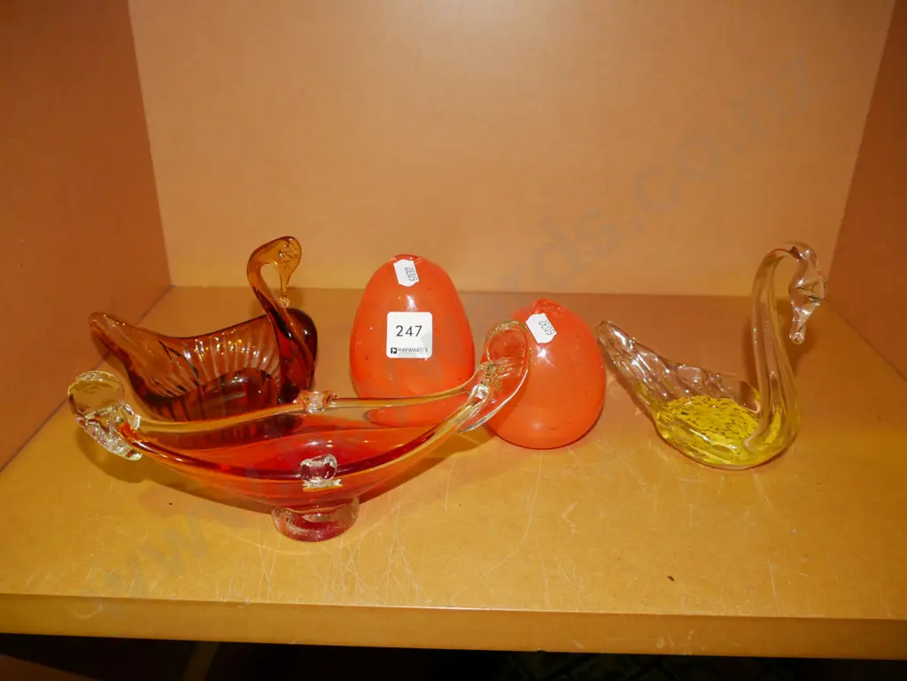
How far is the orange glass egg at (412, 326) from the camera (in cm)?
65.8
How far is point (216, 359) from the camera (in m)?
0.602
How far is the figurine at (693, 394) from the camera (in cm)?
60.0
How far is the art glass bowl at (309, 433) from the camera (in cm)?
52.4
